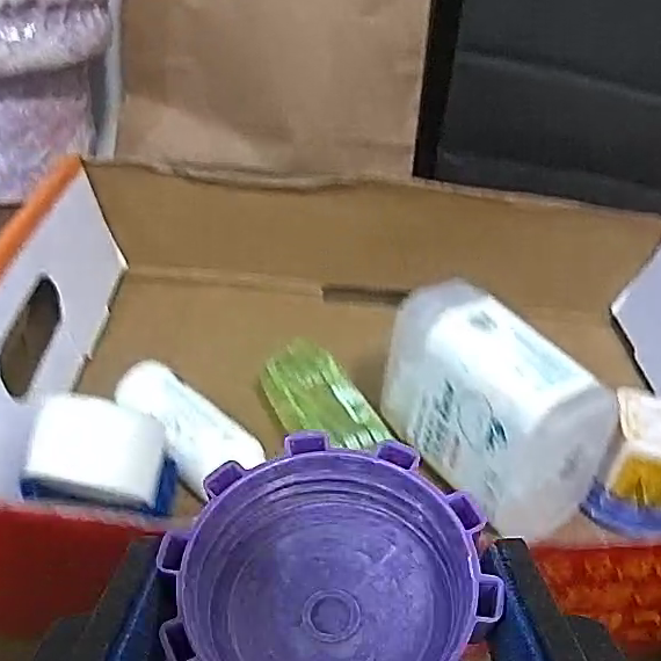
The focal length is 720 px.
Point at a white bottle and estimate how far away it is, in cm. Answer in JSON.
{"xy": [514, 423], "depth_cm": 22.4}
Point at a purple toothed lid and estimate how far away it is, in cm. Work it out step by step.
Position in the image: (333, 596)
Endpoints: (158, 557), (490, 622)
Apparent size = sqrt((490 - 158)^2 + (622 - 557)^2) = 338 px
Physical size: about 5.2 cm
Distance = focal length * physical size / apparent size = 720 * 5.2 / 338 = 11.1 cm
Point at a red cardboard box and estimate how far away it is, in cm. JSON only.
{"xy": [121, 267], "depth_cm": 36.3}
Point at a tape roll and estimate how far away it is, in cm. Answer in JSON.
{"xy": [95, 450], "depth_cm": 20.5}
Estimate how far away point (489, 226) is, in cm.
36.0
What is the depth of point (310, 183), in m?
0.345
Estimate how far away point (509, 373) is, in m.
0.230
